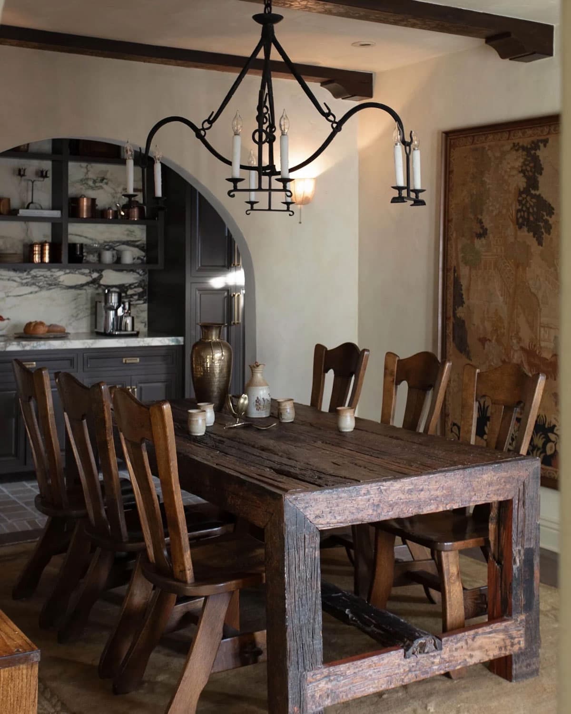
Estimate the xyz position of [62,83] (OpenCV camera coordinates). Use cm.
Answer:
(-134, -164, 494)

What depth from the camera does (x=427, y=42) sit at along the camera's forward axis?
4879mm

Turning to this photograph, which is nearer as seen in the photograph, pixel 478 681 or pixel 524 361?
pixel 478 681

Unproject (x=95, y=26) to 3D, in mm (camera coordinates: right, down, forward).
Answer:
(-1045, -1820, 4535)

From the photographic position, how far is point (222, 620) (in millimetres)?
2596

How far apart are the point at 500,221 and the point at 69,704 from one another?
11.3ft

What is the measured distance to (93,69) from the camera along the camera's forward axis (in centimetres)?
503

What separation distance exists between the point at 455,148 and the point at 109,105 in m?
2.15

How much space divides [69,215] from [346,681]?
4867mm

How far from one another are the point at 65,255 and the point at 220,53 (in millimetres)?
1992

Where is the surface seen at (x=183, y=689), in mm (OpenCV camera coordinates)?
(-312, 1022, 2531)

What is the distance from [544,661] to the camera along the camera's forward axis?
3.03 meters

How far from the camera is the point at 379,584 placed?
3.30m

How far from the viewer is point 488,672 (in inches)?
116

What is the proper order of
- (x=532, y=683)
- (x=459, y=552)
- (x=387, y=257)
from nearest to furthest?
(x=532, y=683)
(x=459, y=552)
(x=387, y=257)

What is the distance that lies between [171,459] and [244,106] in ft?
11.9

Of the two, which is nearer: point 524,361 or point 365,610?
point 365,610

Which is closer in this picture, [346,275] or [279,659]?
[279,659]

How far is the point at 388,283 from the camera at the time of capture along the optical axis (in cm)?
570

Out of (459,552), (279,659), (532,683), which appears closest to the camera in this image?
(279,659)

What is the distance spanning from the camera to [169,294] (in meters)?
6.58

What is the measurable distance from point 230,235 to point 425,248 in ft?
5.85

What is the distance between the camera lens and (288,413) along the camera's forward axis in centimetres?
365
